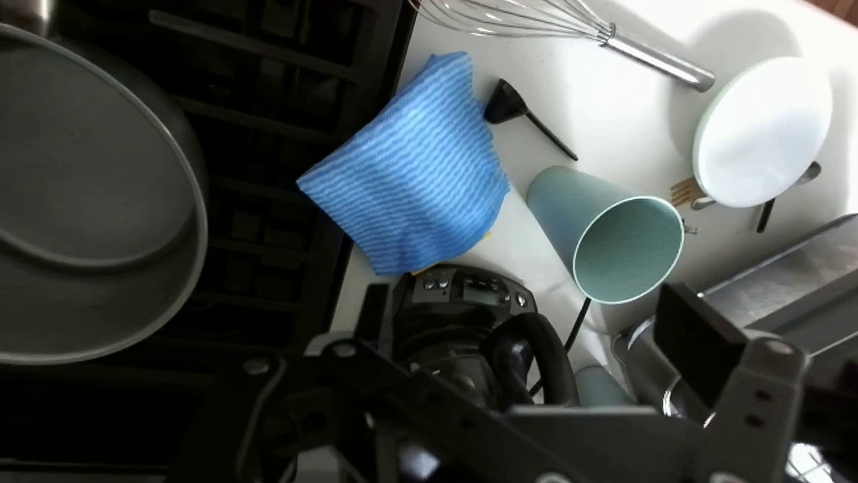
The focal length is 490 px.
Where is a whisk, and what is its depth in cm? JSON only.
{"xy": [534, 24], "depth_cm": 39.9}
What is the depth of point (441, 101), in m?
0.37
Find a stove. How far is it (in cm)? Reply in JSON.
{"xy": [275, 69], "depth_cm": 37.3}
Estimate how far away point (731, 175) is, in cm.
47.0
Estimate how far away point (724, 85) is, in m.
0.46
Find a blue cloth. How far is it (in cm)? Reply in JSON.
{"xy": [409, 186], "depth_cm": 37.3}
